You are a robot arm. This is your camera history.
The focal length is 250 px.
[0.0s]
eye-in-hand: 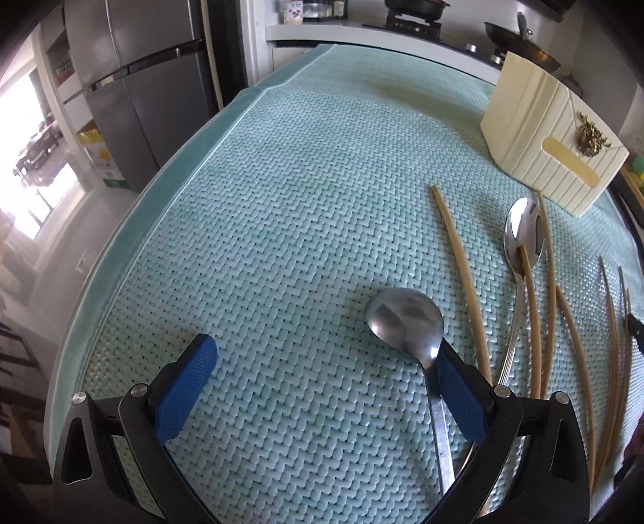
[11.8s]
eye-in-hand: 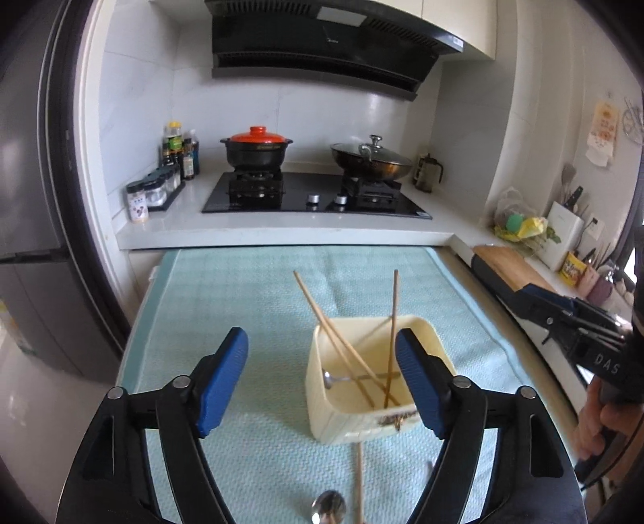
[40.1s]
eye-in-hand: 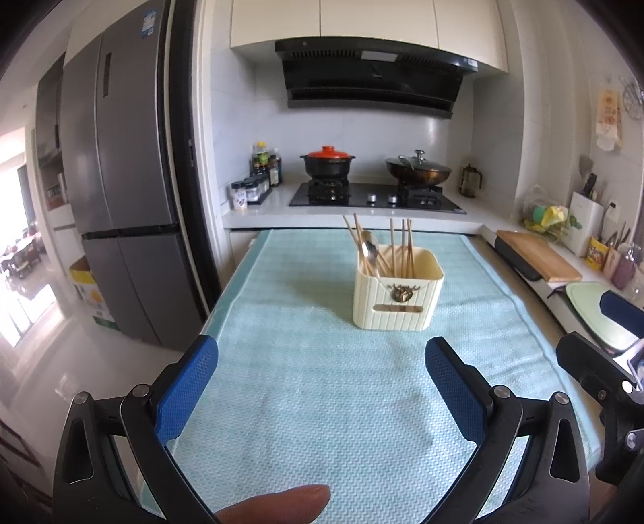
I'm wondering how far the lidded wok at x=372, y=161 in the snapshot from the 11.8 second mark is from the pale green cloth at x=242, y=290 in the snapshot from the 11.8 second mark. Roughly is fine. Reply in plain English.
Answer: distance from the pale green cloth at x=242, y=290 in the snapshot from the 11.8 second mark to the lidded wok at x=372, y=161 in the snapshot from the 11.8 second mark is roughly 22 in
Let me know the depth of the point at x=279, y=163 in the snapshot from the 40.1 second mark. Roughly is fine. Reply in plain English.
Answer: The point at x=279, y=163 in the snapshot from the 40.1 second mark lies at roughly 50 in from the camera.
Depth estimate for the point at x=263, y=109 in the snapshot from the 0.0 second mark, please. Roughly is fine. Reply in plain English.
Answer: The point at x=263, y=109 in the snapshot from the 0.0 second mark has a depth from the camera of 9 in.
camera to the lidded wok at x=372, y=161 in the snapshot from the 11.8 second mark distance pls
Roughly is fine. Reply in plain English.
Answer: The distance between the lens and the lidded wok at x=372, y=161 in the snapshot from the 11.8 second mark is 29 in.
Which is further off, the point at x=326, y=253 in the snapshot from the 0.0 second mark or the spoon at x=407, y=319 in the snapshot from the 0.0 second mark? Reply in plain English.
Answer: Between the spoon at x=407, y=319 in the snapshot from the 0.0 second mark and the point at x=326, y=253 in the snapshot from the 0.0 second mark, the one that lies farther from the camera is the point at x=326, y=253 in the snapshot from the 0.0 second mark.
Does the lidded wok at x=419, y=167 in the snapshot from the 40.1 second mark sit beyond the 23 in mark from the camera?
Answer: Yes
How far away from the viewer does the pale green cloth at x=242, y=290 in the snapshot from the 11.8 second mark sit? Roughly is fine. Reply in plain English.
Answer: The picture puts the pale green cloth at x=242, y=290 in the snapshot from the 11.8 second mark at a depth of 19 in.
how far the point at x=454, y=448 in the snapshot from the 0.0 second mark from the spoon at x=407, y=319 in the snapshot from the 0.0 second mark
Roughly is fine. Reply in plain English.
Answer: The 3D distance between the point at x=454, y=448 in the snapshot from the 0.0 second mark and the spoon at x=407, y=319 in the snapshot from the 0.0 second mark comes to 3 in.
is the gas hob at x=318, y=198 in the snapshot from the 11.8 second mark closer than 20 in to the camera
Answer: No
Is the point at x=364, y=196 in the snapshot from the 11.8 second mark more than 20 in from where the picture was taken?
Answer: Yes
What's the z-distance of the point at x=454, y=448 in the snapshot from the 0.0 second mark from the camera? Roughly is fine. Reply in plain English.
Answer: In camera coordinates, the point at x=454, y=448 in the snapshot from the 0.0 second mark has a depth of 4 in.
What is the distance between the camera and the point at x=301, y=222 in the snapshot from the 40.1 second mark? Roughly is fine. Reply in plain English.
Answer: The z-distance from the camera to the point at x=301, y=222 in the snapshot from the 40.1 second mark is 35 in.
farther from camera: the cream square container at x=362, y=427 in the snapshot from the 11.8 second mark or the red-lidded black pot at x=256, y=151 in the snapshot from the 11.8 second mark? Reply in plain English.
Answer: Seen from the camera, of the cream square container at x=362, y=427 in the snapshot from the 11.8 second mark and the red-lidded black pot at x=256, y=151 in the snapshot from the 11.8 second mark the further one is the red-lidded black pot.
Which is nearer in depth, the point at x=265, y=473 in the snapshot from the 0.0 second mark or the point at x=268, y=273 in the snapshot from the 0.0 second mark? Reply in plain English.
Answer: In the comparison between the point at x=265, y=473 in the snapshot from the 0.0 second mark and the point at x=268, y=273 in the snapshot from the 0.0 second mark, the closer to the camera is the point at x=265, y=473 in the snapshot from the 0.0 second mark.
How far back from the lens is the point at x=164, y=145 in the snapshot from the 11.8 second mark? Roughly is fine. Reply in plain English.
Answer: The point at x=164, y=145 in the snapshot from the 11.8 second mark lies at roughly 29 in from the camera.
